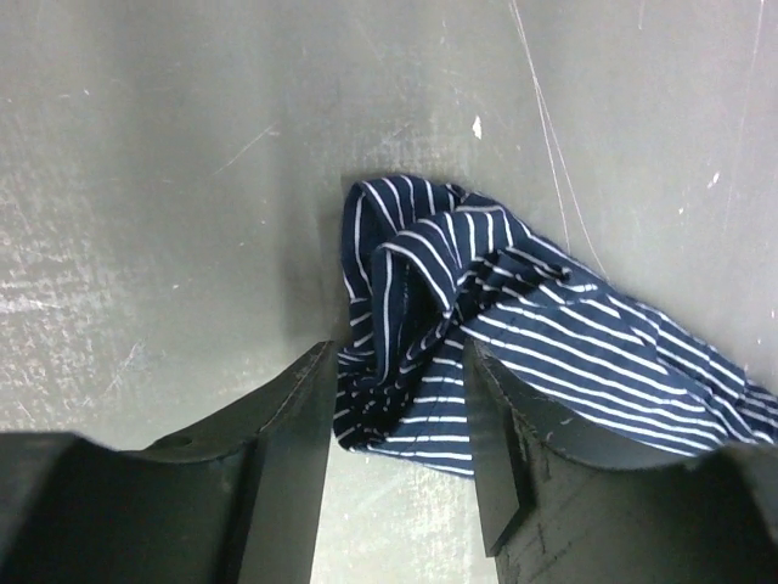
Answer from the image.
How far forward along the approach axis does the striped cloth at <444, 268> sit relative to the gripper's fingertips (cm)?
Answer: 1.0
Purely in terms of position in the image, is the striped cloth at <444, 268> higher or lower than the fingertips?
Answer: Higher.
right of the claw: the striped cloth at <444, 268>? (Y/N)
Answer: Y.
